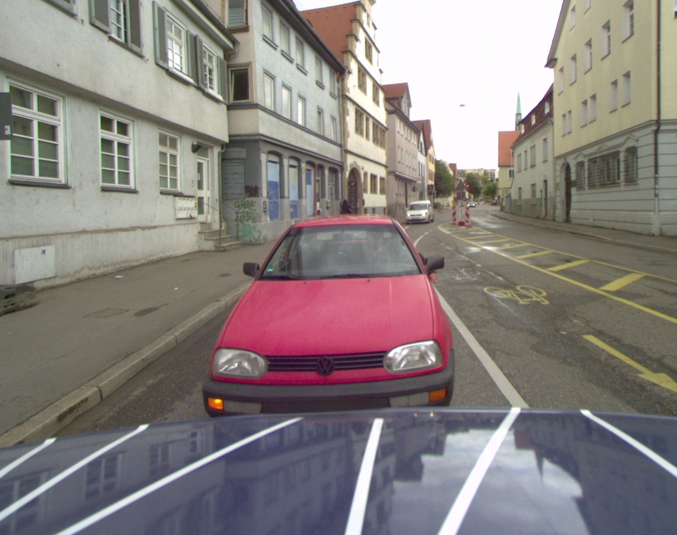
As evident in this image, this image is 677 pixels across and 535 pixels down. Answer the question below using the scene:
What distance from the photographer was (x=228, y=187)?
14757mm

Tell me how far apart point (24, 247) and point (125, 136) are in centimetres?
347

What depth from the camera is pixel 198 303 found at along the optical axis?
268 inches

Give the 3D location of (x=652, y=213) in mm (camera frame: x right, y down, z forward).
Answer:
(12484, -2065, 14261)

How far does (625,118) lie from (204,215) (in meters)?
17.7

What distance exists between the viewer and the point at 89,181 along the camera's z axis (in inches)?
324

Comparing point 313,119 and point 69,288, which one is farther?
point 313,119

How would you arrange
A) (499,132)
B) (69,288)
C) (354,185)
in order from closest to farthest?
(69,288)
(354,185)
(499,132)

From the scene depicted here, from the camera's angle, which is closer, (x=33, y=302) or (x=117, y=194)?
(x=33, y=302)

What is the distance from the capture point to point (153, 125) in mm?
9923

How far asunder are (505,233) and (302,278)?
16906 mm

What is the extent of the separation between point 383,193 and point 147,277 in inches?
994

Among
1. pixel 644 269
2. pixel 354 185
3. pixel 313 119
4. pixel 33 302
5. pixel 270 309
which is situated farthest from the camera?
pixel 354 185

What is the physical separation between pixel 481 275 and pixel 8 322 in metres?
8.03

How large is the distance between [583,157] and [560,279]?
16.9m

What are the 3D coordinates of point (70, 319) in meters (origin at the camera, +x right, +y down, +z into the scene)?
(-3.68, 0.67, 6.17)

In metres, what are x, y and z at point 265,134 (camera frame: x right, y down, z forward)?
(-2.61, -4.88, 14.35)

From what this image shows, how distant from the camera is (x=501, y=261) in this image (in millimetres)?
10472

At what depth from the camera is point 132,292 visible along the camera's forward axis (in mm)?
7816

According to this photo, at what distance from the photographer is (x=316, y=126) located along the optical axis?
63.5ft

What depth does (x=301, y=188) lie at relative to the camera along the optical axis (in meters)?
17.9

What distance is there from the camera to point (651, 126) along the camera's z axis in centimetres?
1366

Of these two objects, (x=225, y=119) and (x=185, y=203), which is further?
(x=225, y=119)
